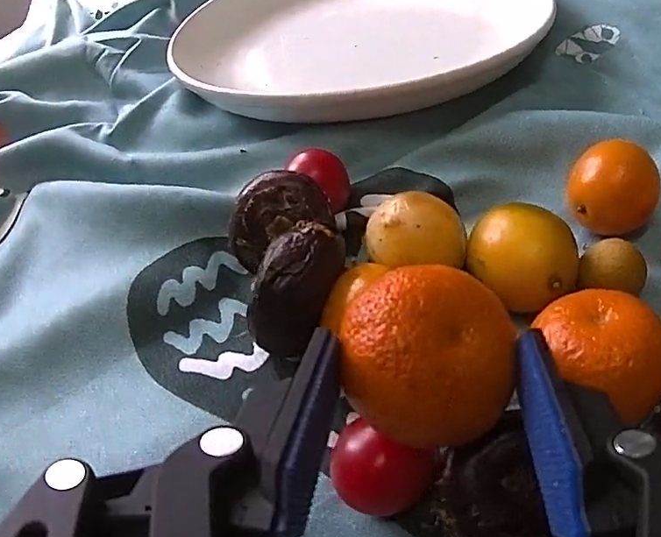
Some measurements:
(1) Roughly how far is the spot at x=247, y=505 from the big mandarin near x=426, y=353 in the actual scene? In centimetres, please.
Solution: 5.2
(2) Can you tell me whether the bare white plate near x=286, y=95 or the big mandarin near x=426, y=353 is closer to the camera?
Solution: big mandarin
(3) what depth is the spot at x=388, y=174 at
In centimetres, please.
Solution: 23.8
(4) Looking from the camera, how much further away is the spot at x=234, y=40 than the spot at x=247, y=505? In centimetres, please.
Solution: 28.9
